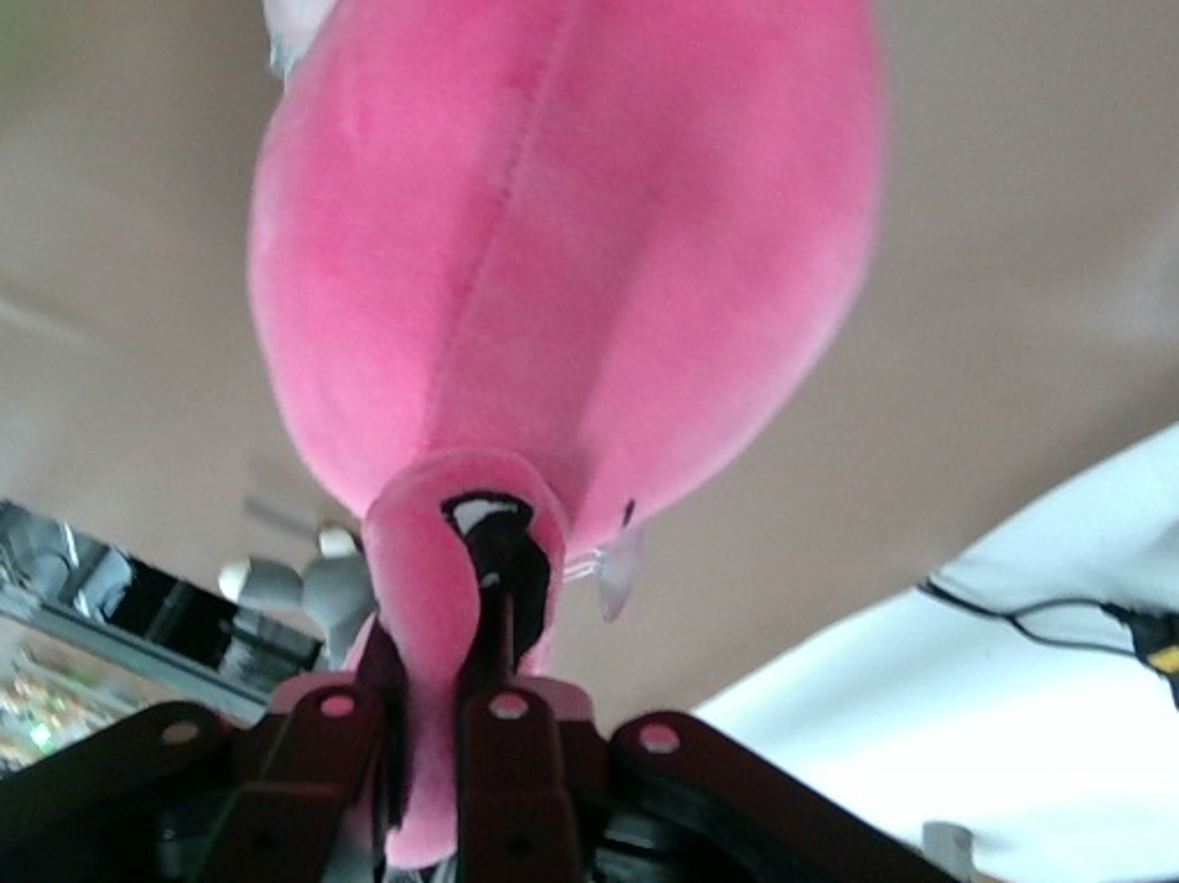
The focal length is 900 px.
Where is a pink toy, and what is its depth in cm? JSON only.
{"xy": [565, 193], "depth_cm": 16.0}
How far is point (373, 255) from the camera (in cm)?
16.2
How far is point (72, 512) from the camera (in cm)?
135.7
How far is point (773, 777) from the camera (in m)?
0.104
